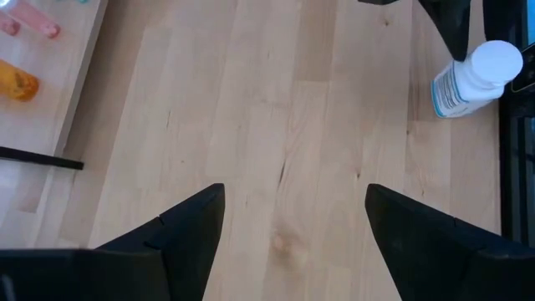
The white cap at (496, 61) is roughly 4 cm across.
The estimated depth of the white bottle from the camera is 25 cm.
The distance of the white bottle at (466, 86) from the white cap at (496, 61) is about 3 cm.
